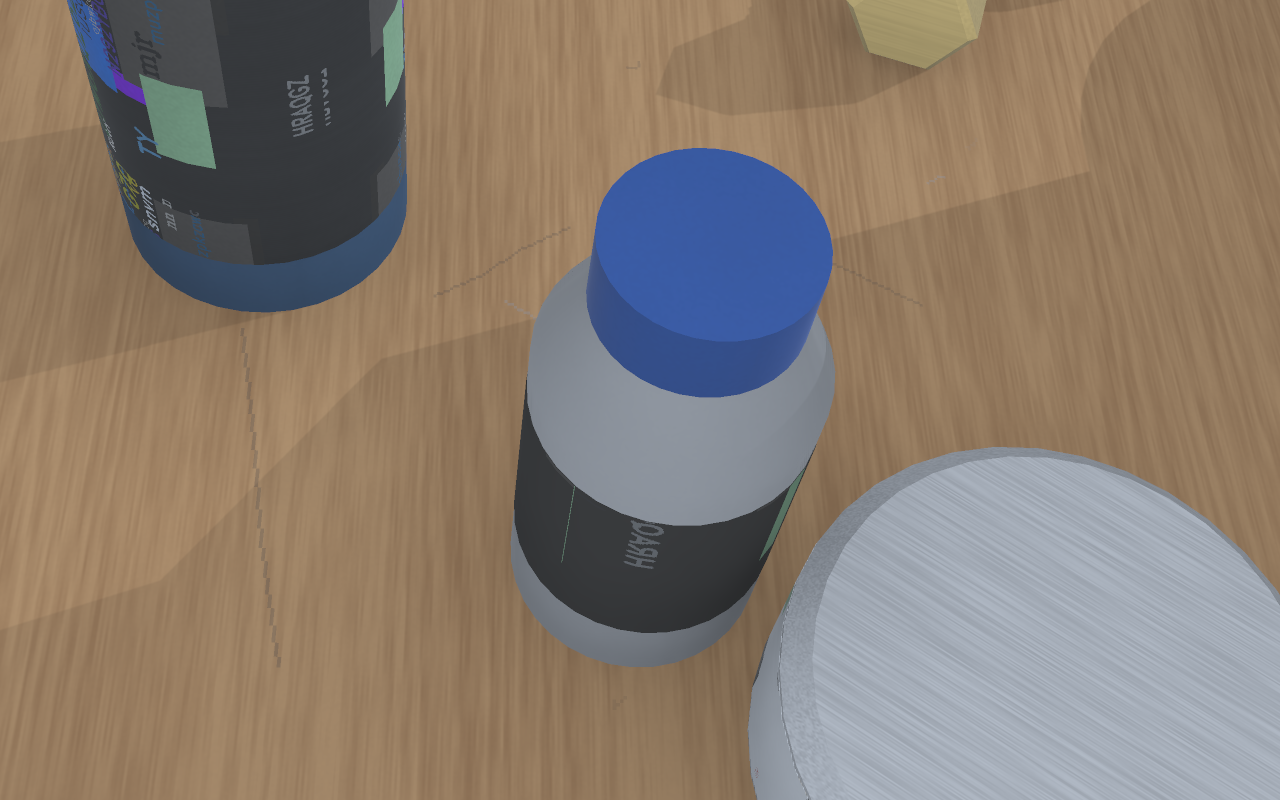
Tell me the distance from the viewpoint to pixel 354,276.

28.7 cm

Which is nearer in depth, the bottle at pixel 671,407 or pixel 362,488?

The bottle at pixel 671,407

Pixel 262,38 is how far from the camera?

22.6 cm

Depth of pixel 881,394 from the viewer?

29.1 cm

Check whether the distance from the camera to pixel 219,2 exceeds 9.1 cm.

Yes

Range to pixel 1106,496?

24.3 cm

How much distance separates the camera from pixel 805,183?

31.5 cm

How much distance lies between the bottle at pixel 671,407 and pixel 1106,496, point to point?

8.5 cm

